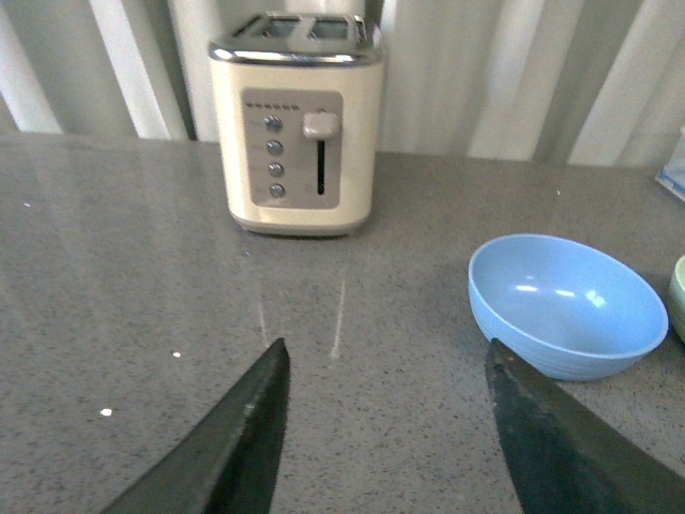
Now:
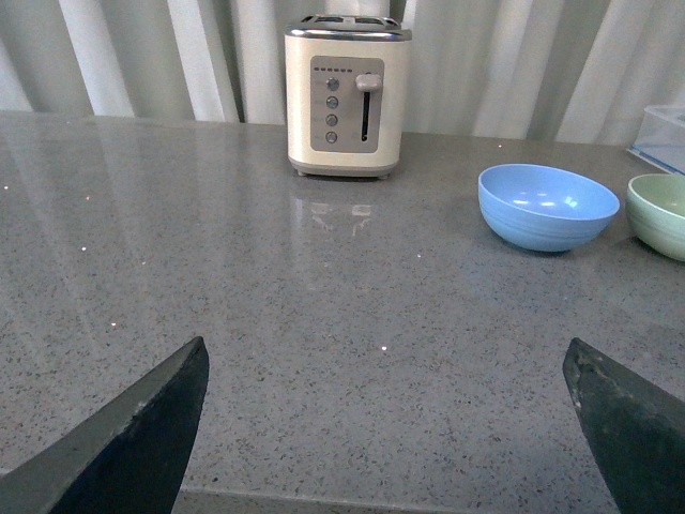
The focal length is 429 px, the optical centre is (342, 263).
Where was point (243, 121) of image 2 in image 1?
[193, 138]
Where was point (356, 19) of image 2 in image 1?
[317, 23]
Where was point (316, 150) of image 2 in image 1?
[258, 205]
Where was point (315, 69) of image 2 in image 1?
[248, 105]
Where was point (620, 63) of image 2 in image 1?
[652, 70]
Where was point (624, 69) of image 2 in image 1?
[657, 77]
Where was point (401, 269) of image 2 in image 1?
[356, 414]
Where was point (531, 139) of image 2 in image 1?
[539, 161]
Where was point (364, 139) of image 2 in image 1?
[320, 193]
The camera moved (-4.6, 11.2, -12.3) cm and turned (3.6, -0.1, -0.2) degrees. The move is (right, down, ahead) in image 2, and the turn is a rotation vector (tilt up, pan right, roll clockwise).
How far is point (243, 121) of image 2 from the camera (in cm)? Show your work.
In image 1: (193, 138)
Lens distortion: small
Corrected for the turn = (193, 138) rotated by (-3.6, 0.1, 0.2) degrees = (197, 166)
Parallax in x = 197 − 243 = -46 px
Pixels from centre = 197 − 342 = -145 px
Depth = (focal length × move right − pixels from centre × move ahead) / parallax = (429 × (-4.6) − (-145) × (-12.3)) / (-46) = (-1973.4 − 1783.5) / (-46) = -3756.9 / (-46) = 81.7 cm
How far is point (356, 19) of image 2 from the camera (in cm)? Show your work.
In image 1: (317, 23)
Lens distortion: small
Corrected for the turn = (317, 23) rotated by (-3.6, 0.1, 0.2) degrees = (319, 57)
Parallax in y = 57 − 19 = 38 px
Pixels from centre = 57 − 263 = -206 px
Depth = (focal length × move down − pixels from centre × move ahead) / parallax = (429 × 11.2 − (-206) × (-12.3)) / 38 = (4804.8 − 2533.8) / 38 = 2271 / 38 = 59.8 cm
